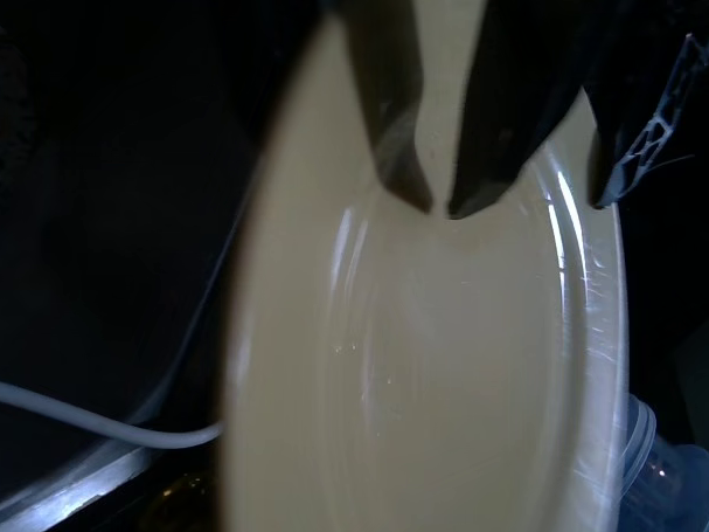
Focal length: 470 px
quick check: point (508, 267) or point (349, 430) closer to cam?
point (349, 430)
If you measured straight from point (508, 267) to point (349, 430) with a ruler, what would you get? Give it in cm.
7.8 cm
Less than 5 cm between the lens and point (386, 222)? Answer yes or no.
no
Range to point (443, 353)? Give it in cm.
11.7 cm
does point (564, 522) sit further than 7 cm away from the lens
Answer yes or no.
yes
Check if point (493, 244) is closer to camera than point (346, 472). Answer yes or no.
no
